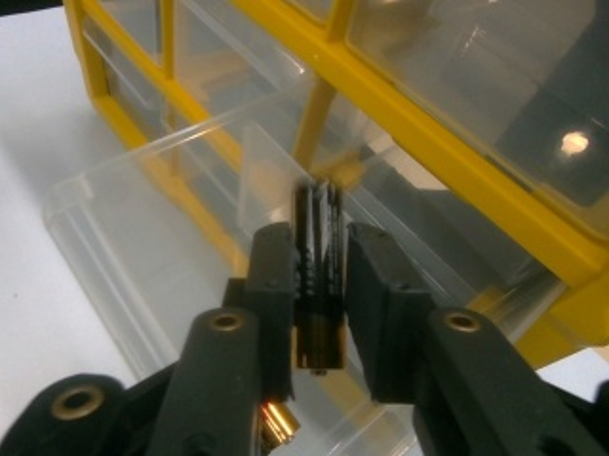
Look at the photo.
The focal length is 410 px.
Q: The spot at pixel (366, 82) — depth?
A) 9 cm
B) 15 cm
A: B
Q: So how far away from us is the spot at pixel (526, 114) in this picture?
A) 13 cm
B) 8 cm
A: A
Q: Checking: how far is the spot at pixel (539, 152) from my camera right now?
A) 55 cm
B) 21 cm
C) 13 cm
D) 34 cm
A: C
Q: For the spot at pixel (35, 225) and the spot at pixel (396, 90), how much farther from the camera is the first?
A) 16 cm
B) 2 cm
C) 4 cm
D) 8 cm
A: A
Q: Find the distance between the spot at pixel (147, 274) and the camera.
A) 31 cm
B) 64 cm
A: A
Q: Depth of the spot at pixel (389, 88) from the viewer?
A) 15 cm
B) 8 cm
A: A
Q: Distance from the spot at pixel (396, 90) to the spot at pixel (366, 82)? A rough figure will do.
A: 1 cm
